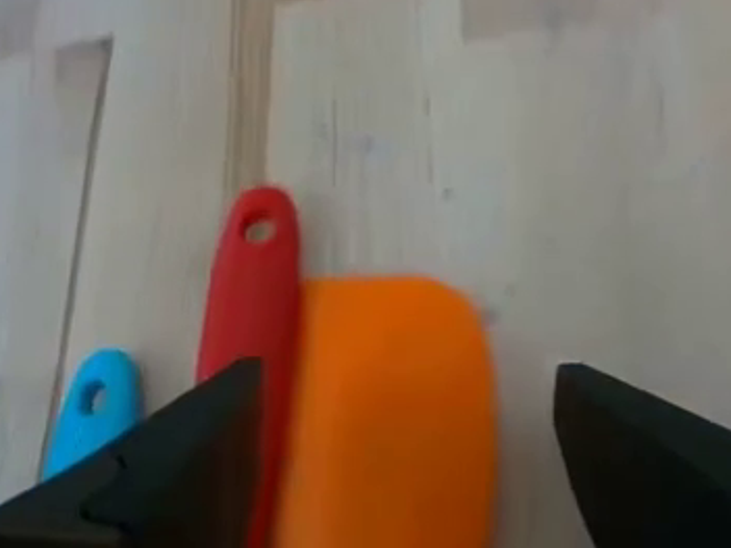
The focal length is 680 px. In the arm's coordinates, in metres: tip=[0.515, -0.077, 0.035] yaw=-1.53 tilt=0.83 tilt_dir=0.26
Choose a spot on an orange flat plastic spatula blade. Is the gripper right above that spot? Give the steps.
Orange flat plastic spatula blade: pixel (382, 436)
Where the gripper would land: (418, 401)
Offset right in the image ≈ -0.006 m
Offset up in the image ≈ -0.006 m
Image right, in the arm's axes = (cos(yaw), sin(yaw)) = (cos(-1.53), sin(-1.53)) = (0.041, -0.999)
Image up, in the arm's axes = (-sin(yaw), cos(yaw)) = (0.999, 0.041)
Move = offset right · image right + offset up · image up = -0.006 · (0.041, -0.999) + (-0.006) · (0.999, 0.041) = (-0.006, 0.006) m
New position = tip + move = (0.515, -0.077) + (-0.006, 0.006) = (0.509, -0.071) m
Length of the move = √((-0.006)² + 0.006²) = 0.008 m
Lined up (within 0.02 m)? 0.008 < 0.02, so yes
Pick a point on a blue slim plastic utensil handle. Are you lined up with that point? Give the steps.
Blue slim plastic utensil handle: pixel (94, 407)
Where the gripper would land: (418, 401)
Offset right in the image ≈ -0.066 m
Offset up in the image ≈ 0.005 m
Image right, in the arm's axes = (cos(yaw), sin(yaw)) = (cos(-1.53), sin(-1.53)) = (0.041, -0.999)
Image up, in the arm's axes = (-sin(yaw), cos(yaw)) = (0.999, 0.041)
Move = offset right · image right + offset up · image up = -0.066 · (0.041, -0.999) + 0.005 · (0.999, 0.041) = (0.002, 0.066) m
New position = tip + move = (0.515, -0.077) + (0.002, 0.066) = (0.517, -0.011) m
Length of the move = √(0.002² + 0.066²) = 0.066 m
Lined up (within 0.02 m)? 0.066 ≥ 0.02, so no
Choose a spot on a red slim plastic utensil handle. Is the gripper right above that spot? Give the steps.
Red slim plastic utensil handle: pixel (244, 340)
Where the gripper would land: (418, 401)
Offset right in the image ≈ -0.031 m
Offset up in the image ≈ 0.013 m
Image right, in the arm's axes = (cos(yaw), sin(yaw)) = (cos(-1.53), sin(-1.53)) = (0.041, -0.999)
Image up, in the arm's axes = (-sin(yaw), cos(yaw)) = (0.999, 0.041)
Move = offset right · image right + offset up · image up = -0.031 · (0.041, -0.999) + 0.013 · (0.999, 0.041) = (0.012, 0.032) m
New position = tip + move = (0.515, -0.077) + (0.012, 0.032) = (0.527, -0.045) m
Length of the move = √(0.012² + 0.032²) = 0.034 m
Lined up (within 0.02 m)? 0.034 ≥ 0.02, so no
